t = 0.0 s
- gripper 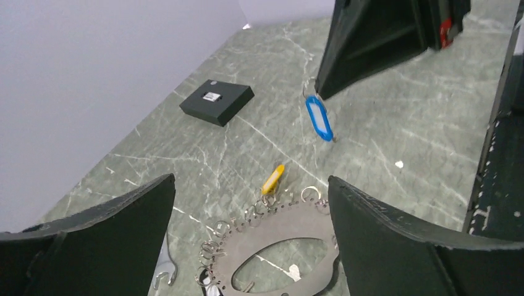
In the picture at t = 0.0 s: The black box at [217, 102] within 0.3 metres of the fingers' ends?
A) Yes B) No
B)

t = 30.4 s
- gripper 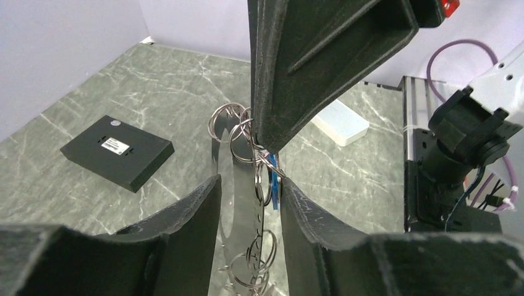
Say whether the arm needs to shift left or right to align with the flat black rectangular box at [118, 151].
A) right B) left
B)

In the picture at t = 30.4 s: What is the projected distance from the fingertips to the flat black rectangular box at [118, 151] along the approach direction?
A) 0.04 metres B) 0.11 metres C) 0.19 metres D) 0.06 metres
C)

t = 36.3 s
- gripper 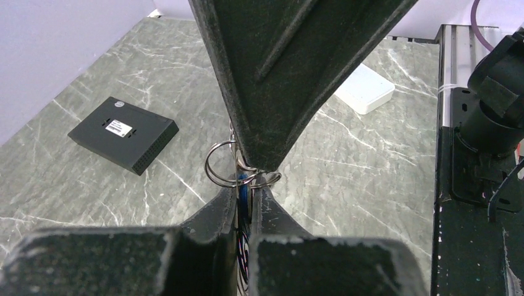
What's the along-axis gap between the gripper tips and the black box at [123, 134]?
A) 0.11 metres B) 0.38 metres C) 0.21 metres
C)

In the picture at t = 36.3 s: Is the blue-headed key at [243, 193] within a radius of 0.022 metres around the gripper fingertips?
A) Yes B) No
B)

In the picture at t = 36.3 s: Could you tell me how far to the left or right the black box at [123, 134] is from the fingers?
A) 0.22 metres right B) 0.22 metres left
B)

